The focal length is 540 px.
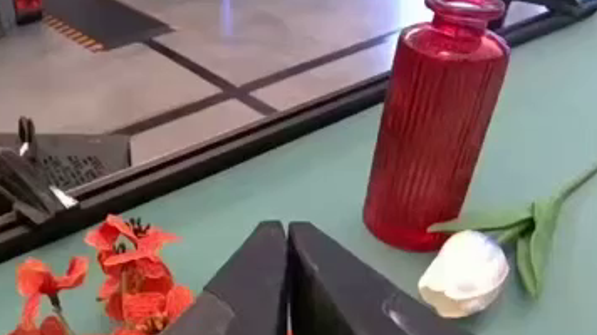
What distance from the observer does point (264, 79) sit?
236.1cm

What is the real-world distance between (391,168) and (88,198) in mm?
169

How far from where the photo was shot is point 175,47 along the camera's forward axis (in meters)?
2.551

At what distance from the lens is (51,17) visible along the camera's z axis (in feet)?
9.006

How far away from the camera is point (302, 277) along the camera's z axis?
87 millimetres

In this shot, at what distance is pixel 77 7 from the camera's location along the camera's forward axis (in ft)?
9.484

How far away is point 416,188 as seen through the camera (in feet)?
0.940

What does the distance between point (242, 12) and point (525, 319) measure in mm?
2925

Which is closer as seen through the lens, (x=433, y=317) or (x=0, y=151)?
(x=433, y=317)

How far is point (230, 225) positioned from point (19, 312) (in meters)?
0.119

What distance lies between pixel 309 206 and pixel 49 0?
10.335 feet

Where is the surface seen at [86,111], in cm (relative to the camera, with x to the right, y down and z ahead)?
(-81.9, -21.6, 200.9)

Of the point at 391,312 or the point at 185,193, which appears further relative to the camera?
the point at 185,193

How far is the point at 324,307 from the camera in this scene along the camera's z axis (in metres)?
0.078

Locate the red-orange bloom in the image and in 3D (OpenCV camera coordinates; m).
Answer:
(136, 277), at (-0.063, 0.043, 0.205)

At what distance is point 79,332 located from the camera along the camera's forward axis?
0.237m

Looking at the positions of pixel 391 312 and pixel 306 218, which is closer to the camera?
pixel 391 312

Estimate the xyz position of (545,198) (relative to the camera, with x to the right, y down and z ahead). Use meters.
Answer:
(0.154, 0.019, 0.363)
